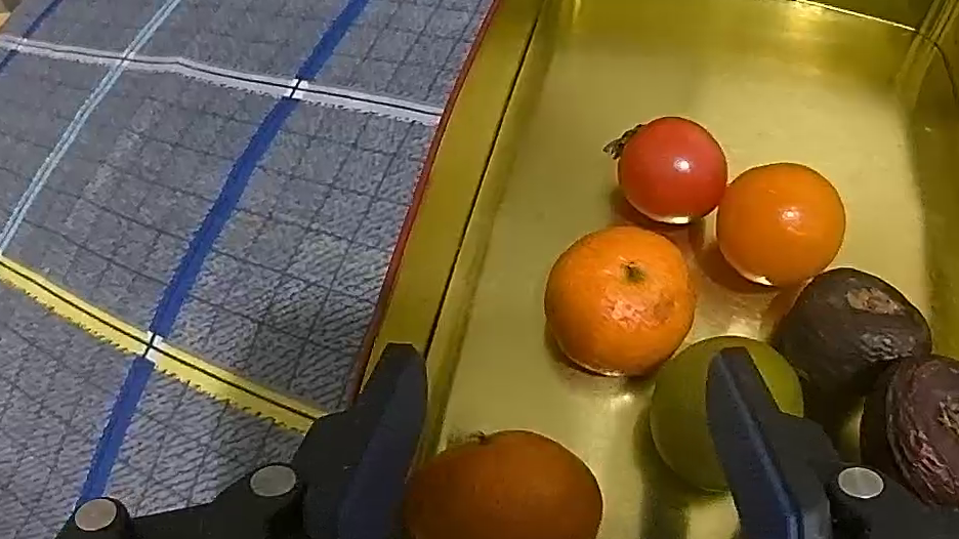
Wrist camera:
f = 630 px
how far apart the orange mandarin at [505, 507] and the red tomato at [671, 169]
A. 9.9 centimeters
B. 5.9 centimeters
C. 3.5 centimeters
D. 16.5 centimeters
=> A
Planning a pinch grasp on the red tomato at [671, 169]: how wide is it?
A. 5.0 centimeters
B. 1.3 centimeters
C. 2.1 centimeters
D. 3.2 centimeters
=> D
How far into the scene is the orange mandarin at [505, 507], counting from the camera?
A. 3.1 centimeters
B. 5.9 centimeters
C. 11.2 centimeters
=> C
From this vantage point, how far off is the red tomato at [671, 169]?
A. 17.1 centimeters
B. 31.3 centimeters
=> A
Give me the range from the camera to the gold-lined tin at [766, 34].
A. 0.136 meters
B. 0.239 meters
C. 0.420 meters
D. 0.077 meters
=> B
